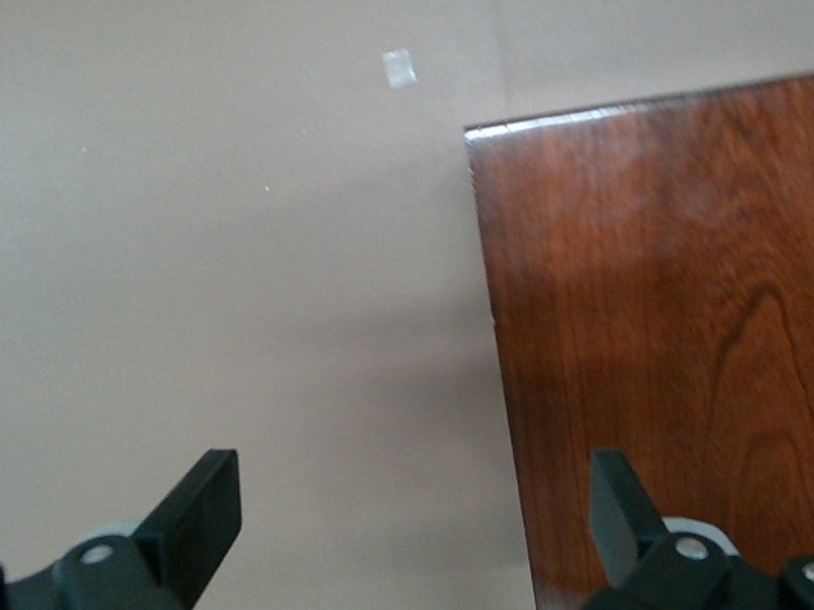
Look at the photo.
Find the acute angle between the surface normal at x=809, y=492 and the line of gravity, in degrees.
0

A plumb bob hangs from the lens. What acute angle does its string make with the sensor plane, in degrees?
75

